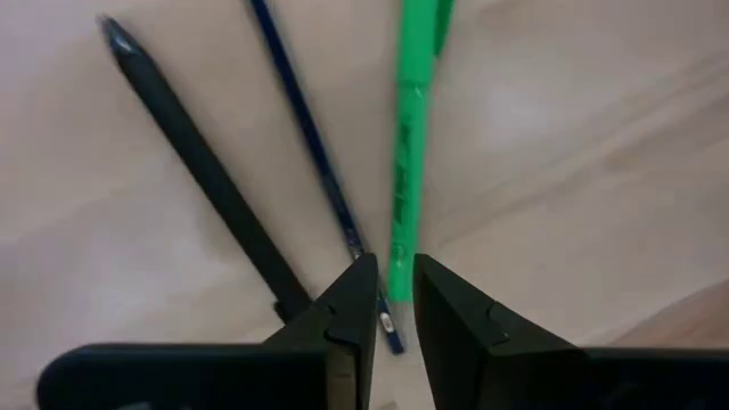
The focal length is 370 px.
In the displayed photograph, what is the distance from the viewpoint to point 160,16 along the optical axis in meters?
0.112

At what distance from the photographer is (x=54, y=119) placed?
0.118m

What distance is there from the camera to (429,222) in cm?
13.5

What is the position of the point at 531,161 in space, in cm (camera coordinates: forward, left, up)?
(13.2, -5.9, 1.7)

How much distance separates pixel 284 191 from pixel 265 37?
0.050 metres

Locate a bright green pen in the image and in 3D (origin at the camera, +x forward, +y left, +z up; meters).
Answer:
(414, 138), at (0.117, -0.015, 0.022)

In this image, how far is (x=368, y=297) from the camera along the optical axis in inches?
3.03

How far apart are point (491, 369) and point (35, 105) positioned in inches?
5.93

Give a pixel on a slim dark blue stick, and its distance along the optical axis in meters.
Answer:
(309,138), 0.123 meters

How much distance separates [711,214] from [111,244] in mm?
226

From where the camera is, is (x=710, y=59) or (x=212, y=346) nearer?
(x=212, y=346)

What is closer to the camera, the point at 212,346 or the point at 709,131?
the point at 212,346

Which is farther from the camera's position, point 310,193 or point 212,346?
point 310,193

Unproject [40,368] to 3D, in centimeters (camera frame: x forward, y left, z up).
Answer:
(14.3, 12.8, -6.3)

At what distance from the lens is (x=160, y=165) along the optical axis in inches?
4.89

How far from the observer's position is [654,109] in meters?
0.130

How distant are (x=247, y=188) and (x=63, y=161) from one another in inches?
2.41

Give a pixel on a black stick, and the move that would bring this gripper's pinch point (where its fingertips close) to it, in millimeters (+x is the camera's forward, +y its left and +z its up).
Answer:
[198,161], offset (10, 65, 34)

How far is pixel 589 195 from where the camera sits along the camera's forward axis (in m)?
0.137

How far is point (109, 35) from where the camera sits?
0.356 feet
